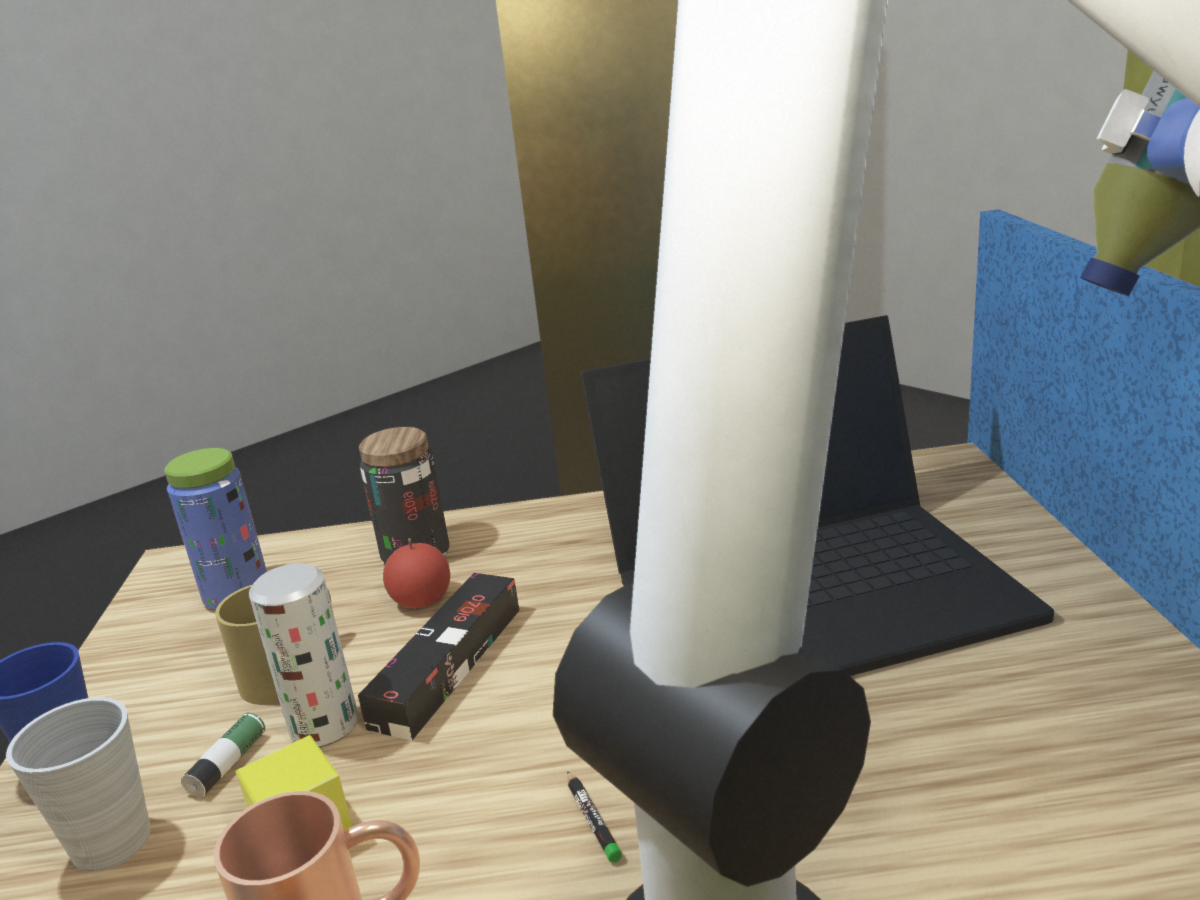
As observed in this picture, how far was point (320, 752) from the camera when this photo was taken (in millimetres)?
664

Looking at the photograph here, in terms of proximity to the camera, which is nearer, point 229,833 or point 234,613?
point 229,833

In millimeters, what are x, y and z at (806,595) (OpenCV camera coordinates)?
(88, 62, 421)

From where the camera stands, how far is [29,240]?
8.668 feet

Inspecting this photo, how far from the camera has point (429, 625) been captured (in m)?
0.82

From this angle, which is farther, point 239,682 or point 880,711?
point 239,682

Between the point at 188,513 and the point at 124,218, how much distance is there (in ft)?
7.34

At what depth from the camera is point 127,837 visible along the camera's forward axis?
658 millimetres

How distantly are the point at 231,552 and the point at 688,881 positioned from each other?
613 mm

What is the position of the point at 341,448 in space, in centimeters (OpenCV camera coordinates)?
(-80.6, -0.5, 309.2)

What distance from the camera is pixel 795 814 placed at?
0.42 m

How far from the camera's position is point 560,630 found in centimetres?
85.8

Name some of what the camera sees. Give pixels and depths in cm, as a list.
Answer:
- cup [87,786]: 62.4 cm
- battery [222,755]: 72.4 cm

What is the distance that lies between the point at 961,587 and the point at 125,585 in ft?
2.65

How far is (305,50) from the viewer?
118.52 inches

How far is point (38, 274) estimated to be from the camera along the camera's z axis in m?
2.68

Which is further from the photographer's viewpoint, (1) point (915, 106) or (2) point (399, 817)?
(1) point (915, 106)

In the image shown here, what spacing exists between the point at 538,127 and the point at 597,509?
3.198ft
